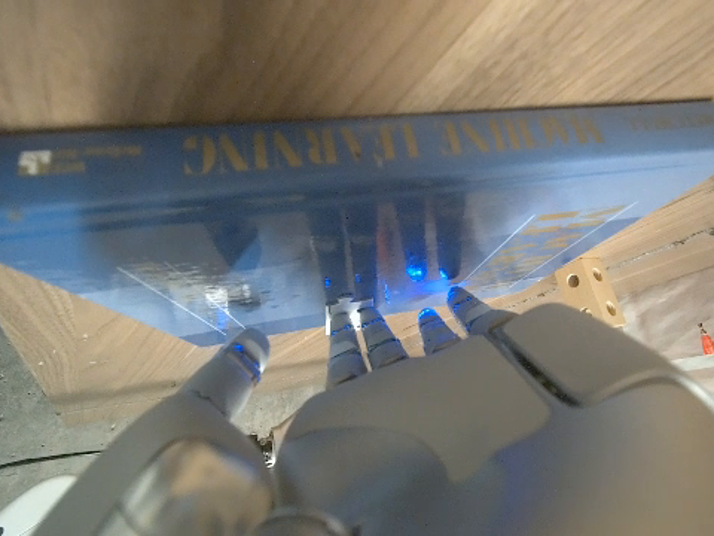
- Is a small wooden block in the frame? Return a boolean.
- true
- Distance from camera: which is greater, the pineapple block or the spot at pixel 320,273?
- I can't spot any pineapple block.
